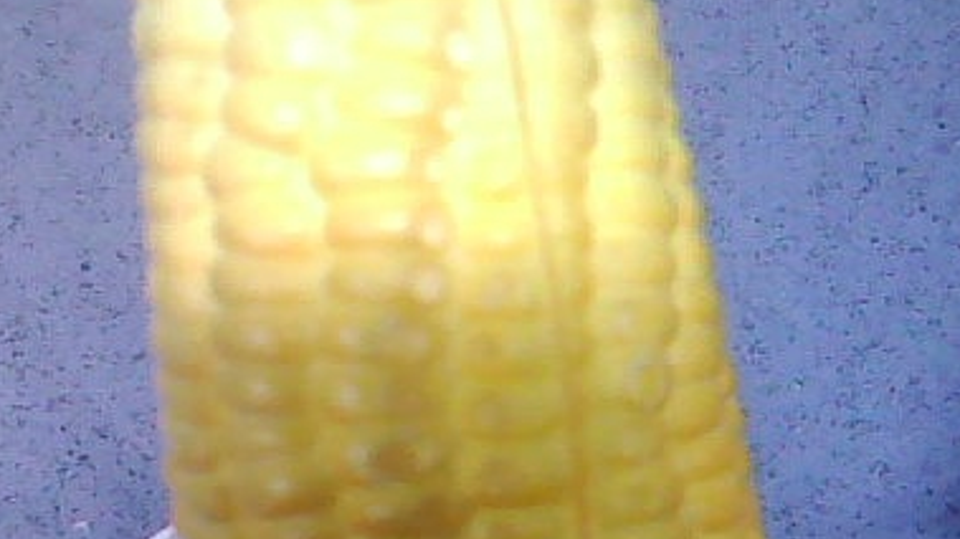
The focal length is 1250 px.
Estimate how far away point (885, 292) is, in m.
0.424
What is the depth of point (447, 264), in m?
0.086
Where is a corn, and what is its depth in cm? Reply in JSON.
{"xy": [459, 466], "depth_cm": 8.8}
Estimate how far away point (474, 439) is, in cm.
8.8
